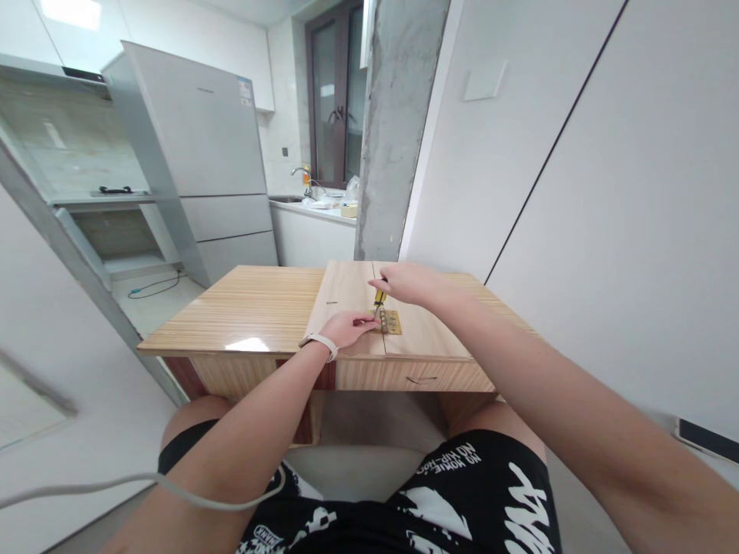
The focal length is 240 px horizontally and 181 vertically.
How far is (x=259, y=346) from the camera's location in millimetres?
493

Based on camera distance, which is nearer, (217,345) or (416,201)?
(217,345)

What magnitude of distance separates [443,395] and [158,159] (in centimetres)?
210.2

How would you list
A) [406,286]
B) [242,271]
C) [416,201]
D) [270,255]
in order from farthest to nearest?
[270,255]
[416,201]
[242,271]
[406,286]

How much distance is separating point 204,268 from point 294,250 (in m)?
0.657

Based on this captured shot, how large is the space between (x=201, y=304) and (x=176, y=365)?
19.6 cm

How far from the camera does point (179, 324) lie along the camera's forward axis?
0.539 m

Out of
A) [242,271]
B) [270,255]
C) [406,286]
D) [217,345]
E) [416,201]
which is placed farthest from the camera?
[270,255]

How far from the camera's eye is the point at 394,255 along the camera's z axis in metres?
1.080

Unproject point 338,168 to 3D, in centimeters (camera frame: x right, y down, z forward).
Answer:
(-26.2, -122.2, 200.4)

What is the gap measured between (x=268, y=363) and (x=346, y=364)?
174 millimetres

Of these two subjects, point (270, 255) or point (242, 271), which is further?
point (270, 255)

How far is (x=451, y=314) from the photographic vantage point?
1.027 feet

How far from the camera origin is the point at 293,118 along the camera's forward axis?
1924 millimetres

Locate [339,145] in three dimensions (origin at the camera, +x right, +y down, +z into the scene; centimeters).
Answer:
(-24.0, -139.4, 188.8)

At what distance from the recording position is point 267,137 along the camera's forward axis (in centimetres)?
231.7

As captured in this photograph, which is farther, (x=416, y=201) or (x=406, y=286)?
(x=416, y=201)

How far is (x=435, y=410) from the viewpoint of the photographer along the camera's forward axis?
3.585ft

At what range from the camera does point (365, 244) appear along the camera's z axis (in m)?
1.158

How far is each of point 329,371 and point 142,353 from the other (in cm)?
40.1

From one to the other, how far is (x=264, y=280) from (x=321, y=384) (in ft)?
1.412

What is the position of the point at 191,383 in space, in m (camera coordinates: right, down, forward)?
(-0.432, 0.341, 0.567)

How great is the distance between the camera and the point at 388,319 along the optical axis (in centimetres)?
57.0
